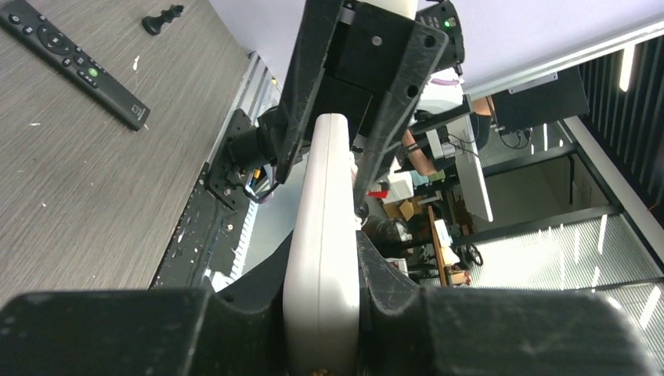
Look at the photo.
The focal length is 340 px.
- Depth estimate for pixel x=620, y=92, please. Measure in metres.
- I'd estimate 3.491 metres.
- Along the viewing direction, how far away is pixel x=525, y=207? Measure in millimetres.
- Around 4600 millimetres.
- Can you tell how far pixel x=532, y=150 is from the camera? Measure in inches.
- 184.8 inches.
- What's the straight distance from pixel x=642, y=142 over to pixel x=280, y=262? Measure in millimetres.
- Roughly 4471 millimetres.
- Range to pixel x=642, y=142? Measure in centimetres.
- I'd say 330.4 centimetres.
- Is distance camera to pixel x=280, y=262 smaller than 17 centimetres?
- Yes
